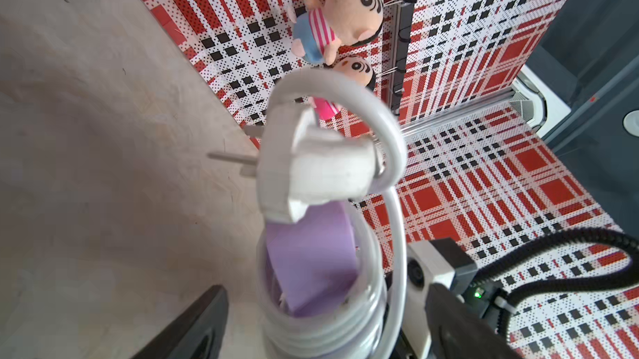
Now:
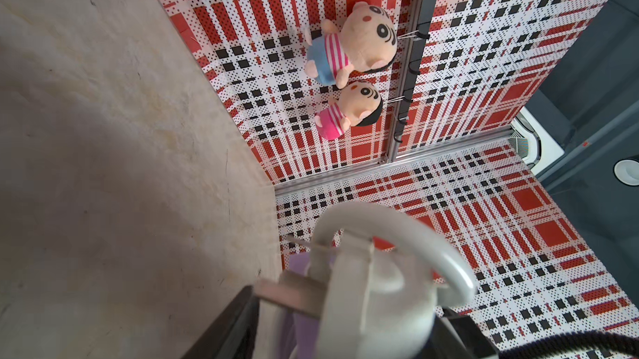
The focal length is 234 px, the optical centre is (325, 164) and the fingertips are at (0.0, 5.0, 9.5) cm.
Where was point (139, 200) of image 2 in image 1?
[138, 191]
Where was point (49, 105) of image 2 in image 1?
[36, 104]
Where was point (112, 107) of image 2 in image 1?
[101, 104]
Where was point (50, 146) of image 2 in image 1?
[43, 144]
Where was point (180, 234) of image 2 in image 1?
[183, 222]
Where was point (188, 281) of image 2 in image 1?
[196, 265]
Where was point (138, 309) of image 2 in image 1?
[148, 292]
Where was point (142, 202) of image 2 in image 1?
[141, 193]
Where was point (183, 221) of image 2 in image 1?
[184, 209]
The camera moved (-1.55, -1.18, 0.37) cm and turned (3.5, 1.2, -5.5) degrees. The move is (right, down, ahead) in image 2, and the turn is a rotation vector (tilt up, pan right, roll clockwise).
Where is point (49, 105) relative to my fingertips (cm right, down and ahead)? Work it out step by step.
Match in image 1: (36, 104)
Lens distortion: small
Without the rotation = (36, 104) rotated by (-3.5, -1.2, 5.5) degrees = (35, 90)
Disparity in y = 90 - 105 = -15 px
Pixels from centre = 90 - 164 = -74 px
Depth = (focal length * move down - pixels from centre * move ahead) / disparity = (234 * (-1.18) - (-74) * 0.37) / (-15) = (-276.12 - (-27.38)) / (-15) = -248.74 / (-15) = 16.6 cm
Right of the camera ≈ -19.7 cm
Down from the camera ≈ -3.9 cm
From the fingertips = (right, down, depth) - fingertips = (-19.7, -3.9, 16.6) - (0.0, 5.0, 9.5) = (-19.7, -8.9, 7.1) cm
Between the fingers? no
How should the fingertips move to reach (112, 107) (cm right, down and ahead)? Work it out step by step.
Match in image 1: (101, 104)
Lens distortion: small, but non-square pixels can throw off triangulation
Estimated depth ≈ 22.7 cm
Right of the camera ≈ -20.7 cm
Down from the camera ≈ -5.1 cm
From the fingertips = (right, down, depth) - fingertips = (-20.7, -5.1, 22.7) - (0.0, 5.0, 9.5) = (-20.7, -10.1, 13.2) cm
Between the fingers? no
